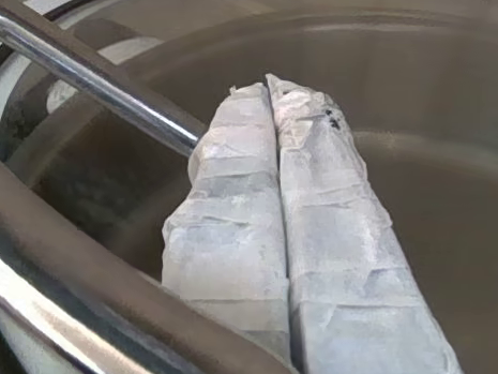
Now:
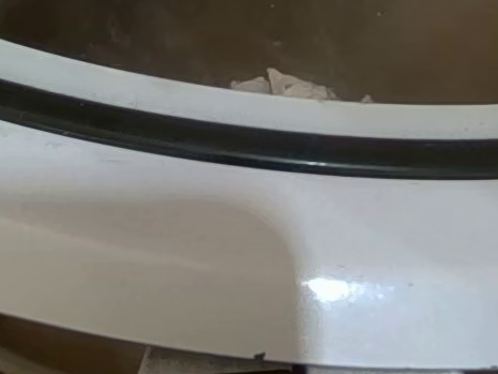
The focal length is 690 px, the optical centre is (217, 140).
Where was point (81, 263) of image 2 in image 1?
out of view
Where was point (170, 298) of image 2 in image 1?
out of view
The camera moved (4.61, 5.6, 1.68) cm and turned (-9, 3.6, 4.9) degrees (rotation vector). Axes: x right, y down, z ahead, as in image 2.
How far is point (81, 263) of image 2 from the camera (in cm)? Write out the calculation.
Same point in image 1: out of view, so can't triangulate
Depth ≈ 7.8 cm
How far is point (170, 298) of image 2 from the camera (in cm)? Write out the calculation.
Same point in image 1: out of view, so can't triangulate
Depth ≈ 7.7 cm
